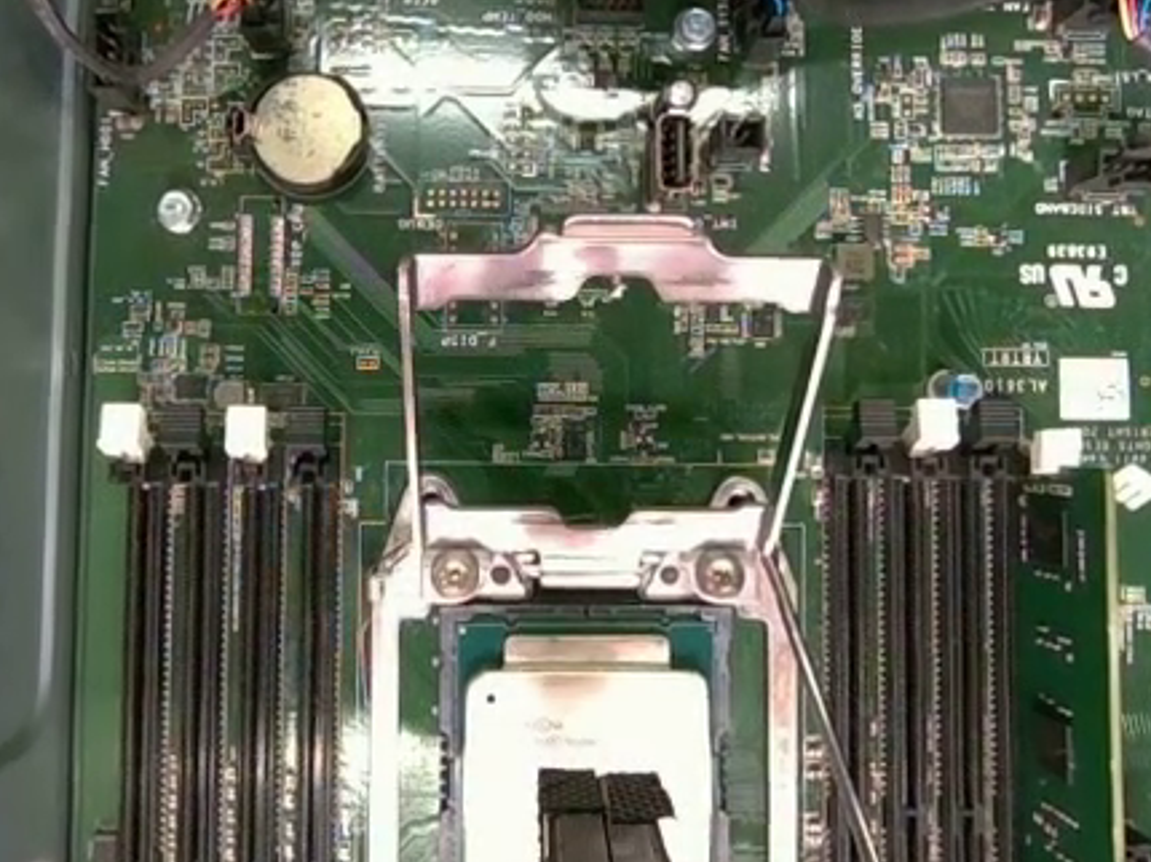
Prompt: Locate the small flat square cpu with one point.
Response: [590, 716]

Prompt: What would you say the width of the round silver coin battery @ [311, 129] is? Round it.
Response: 1 inch.

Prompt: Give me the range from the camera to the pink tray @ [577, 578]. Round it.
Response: Pink tray not visible.

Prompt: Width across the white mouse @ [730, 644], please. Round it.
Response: Can't see any white mouse.

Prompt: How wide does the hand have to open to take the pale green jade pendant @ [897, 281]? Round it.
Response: Can't see any pale green jade pendant.

